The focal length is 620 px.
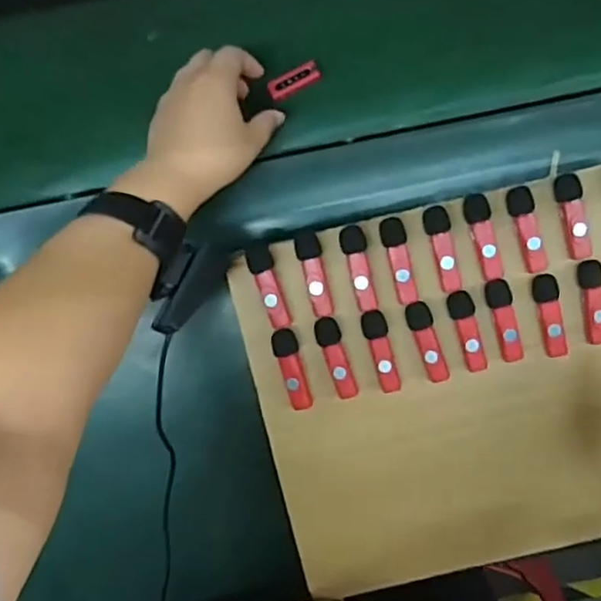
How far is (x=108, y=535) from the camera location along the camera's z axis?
1.940ft

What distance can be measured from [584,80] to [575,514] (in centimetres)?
37.5

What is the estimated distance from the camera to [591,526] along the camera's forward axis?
487 mm

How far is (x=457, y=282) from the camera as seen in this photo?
0.465 meters

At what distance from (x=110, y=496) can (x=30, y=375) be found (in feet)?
1.066

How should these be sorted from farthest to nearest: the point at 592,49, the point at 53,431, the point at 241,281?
the point at 592,49 → the point at 241,281 → the point at 53,431

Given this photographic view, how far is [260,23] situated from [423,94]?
15.5 cm

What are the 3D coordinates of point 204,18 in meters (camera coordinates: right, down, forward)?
(-0.079, -0.241, 0.548)

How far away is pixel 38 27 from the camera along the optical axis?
0.537 metres

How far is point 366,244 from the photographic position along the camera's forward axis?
47.0 cm

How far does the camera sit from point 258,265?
0.468m

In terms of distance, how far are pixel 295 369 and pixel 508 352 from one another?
0.166 meters

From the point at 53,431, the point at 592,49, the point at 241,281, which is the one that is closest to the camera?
the point at 53,431

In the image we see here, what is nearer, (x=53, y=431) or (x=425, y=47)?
(x=53, y=431)

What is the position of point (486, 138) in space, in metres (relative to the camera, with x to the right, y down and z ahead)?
(0.160, -0.138, 0.520)

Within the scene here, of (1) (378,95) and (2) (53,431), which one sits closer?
(2) (53,431)

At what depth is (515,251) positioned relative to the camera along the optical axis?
0.462 meters

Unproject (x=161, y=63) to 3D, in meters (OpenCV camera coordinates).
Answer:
(-0.117, -0.204, 0.555)

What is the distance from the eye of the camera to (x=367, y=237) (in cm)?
47.4

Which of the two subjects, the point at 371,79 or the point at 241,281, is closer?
the point at 241,281

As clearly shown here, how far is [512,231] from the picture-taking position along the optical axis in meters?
0.460

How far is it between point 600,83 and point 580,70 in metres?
0.021

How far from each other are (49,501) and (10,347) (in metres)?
0.078
